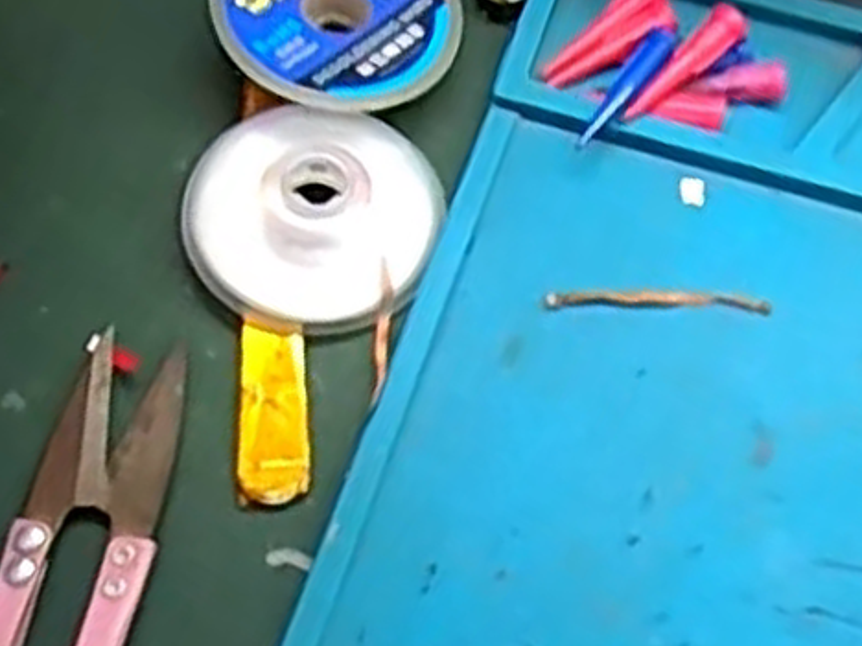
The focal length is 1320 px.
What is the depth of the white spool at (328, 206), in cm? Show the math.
Opposite edges: (179, 219), (443, 219)
Physical span: about 4.6 cm
Apparent span = 443 - 179 = 264 px
Depth = focal length * physical span / apparent span = 1320 * 4.6 / 264 = 23.0 cm
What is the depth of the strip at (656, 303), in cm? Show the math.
Opposite edges: (543, 299), (769, 305)
Physical span: about 3.9 cm
Apparent span = sqrt((769 - 543)^2 + (305 - 299)^2) = 226 px
Depth = focal length * physical span / apparent span = 1320 * 3.9 / 226 = 22.8 cm
